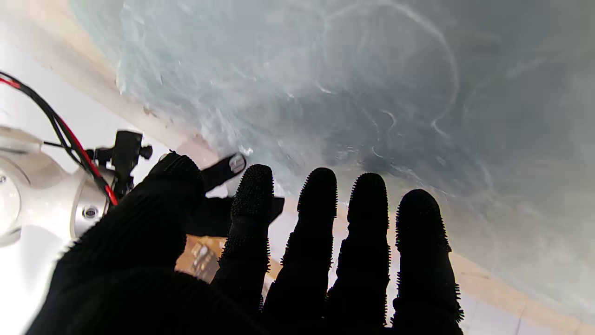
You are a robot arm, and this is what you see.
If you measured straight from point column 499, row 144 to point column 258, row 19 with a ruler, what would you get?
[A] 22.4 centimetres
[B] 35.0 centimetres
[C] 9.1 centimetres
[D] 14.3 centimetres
C
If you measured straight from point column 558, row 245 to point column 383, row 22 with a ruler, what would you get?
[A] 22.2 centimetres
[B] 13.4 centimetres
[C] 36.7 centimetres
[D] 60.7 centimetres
B
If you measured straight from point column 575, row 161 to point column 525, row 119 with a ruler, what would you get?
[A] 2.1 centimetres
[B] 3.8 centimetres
A
